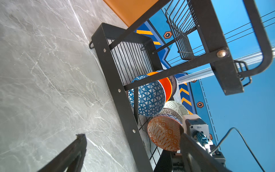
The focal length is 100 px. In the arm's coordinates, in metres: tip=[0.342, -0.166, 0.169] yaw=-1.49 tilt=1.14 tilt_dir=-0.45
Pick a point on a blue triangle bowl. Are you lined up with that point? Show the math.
Blue triangle bowl: pixel (150, 101)
Spot straight below the gripper: (73, 137)
Gap right in the picture ≈ 0.161 m
Gap up in the picture ≈ 0.084 m
Picture right, in the arm's axes = (cos(yaw), sin(yaw)) = (cos(-1.49), sin(-1.49)) = (0.081, -0.997)
Picture up, in the arm's axes = (-sin(yaw), cos(yaw)) = (0.997, 0.081)
Move = gap right × picture right + gap up × picture up = 0.161 × (0.081, -0.997) + 0.084 × (0.997, 0.081) = (0.097, -0.154) m
Goal = tip + move = (0.342, -0.166) + (0.097, -0.154) = (0.439, -0.320) m
Distance to move = √(0.097² + (-0.154)²) = 0.182 m
Lined up (within 0.02 m)? 0.182 ≥ 0.02, so no
